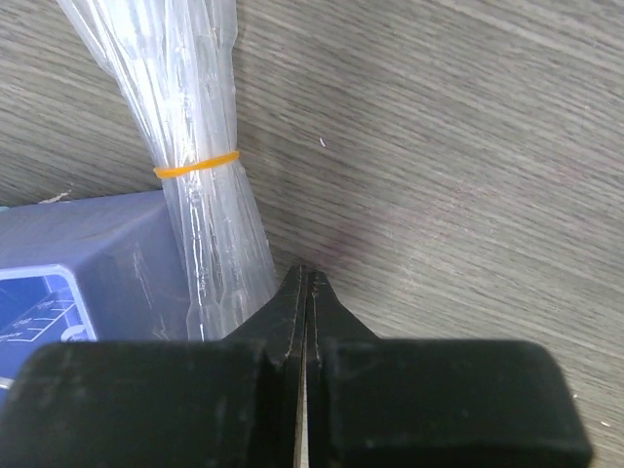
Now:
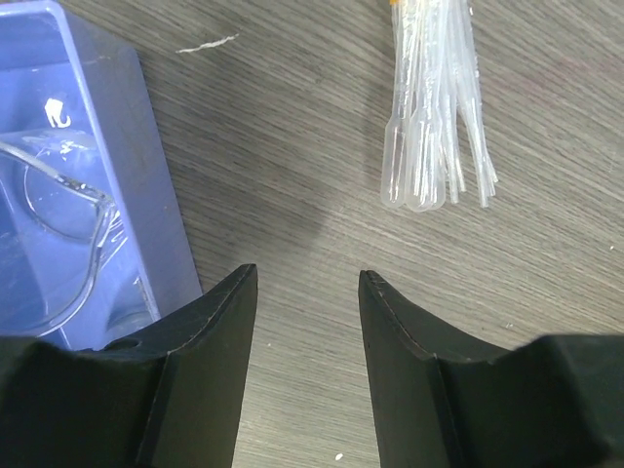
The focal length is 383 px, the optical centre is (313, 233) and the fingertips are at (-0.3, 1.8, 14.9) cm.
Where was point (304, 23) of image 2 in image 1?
[134, 175]
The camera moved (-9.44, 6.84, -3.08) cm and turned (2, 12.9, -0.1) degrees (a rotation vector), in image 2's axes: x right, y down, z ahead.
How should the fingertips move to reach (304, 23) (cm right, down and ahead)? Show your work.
Same point in image 1: (134, 175)
Lens distortion: small
Without the rotation = (134, 175) rotated by (-2, -12.9, 0.1) degrees = (16, 181)
Parallax in x = 16 - 304 = -288 px
Pixels from centre = 16 - 313 = -297 px
Depth = (focal length · move right - pixels from centre · move ahead) / parallax = (383 · (-9.44) - (-297) · (-3.08)) / (-288) = (-3615.52 - 914.76) / (-288) = -4530.28 / (-288) = 15.7 cm
Right of the camera = (x - centre x) · depth / focal length = (304 - 313) · 15.7 / 383 = -0.4 cm
Down from the camera = (y - centre y) · depth / focal length = (23 - 233) · 15.7 / 383 = -8.6 cm
Offset = (right, down, depth) - fingertips = (-0.4, -8.6, 15.7) - (-0.3, 1.8, 14.9) = (-0.1, -10.4, 0.8) cm
If I closed now, would that point be between the fingertips? no
